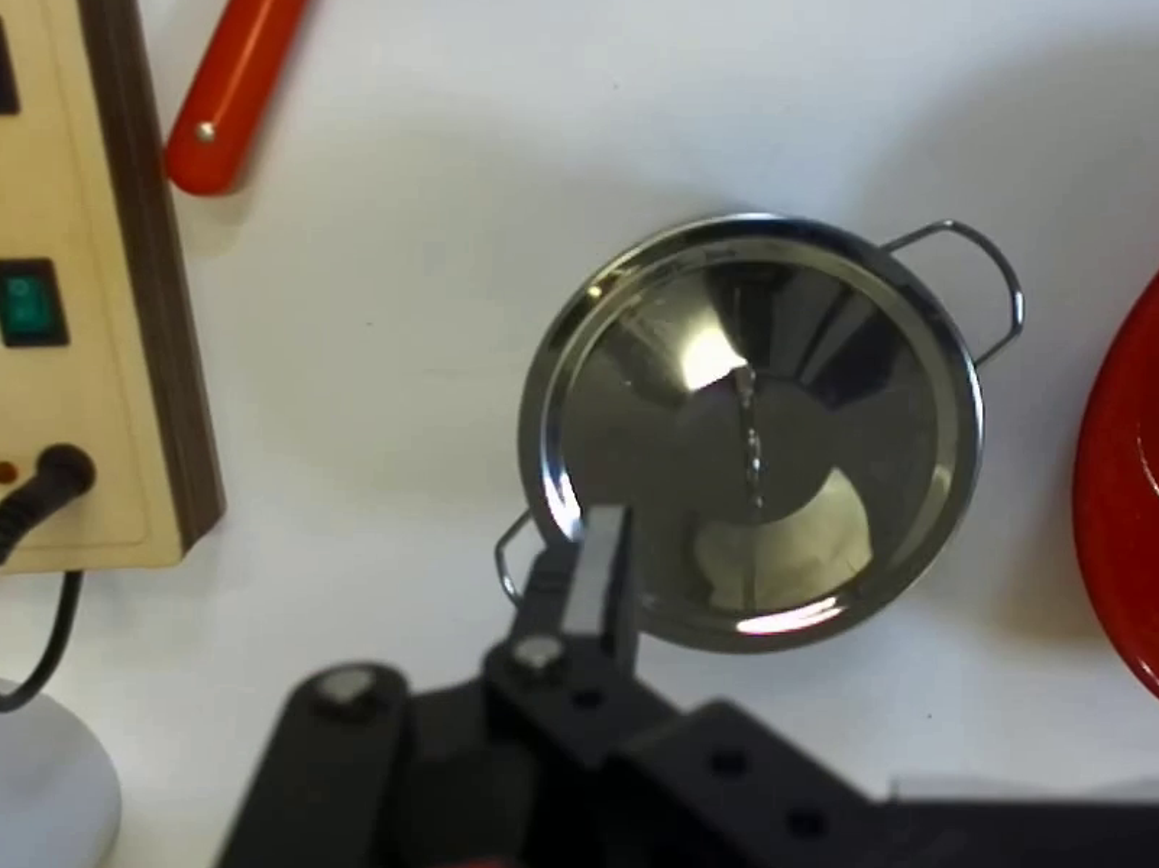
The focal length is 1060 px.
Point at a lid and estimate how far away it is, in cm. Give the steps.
Location: (753, 392)
Opposite edges: (595, 276), (912, 579)
Apparent span = sqrt((912 - 595)^2 + (579 - 276)^2) = 439 px
Actual span: about 9.9 cm
Distance from the camera = focal length * actual span / apparent span = 1060 * 9.9 / 439 = 23.9 cm
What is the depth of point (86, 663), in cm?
31.6
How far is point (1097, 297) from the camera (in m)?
0.291
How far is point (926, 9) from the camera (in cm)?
26.9
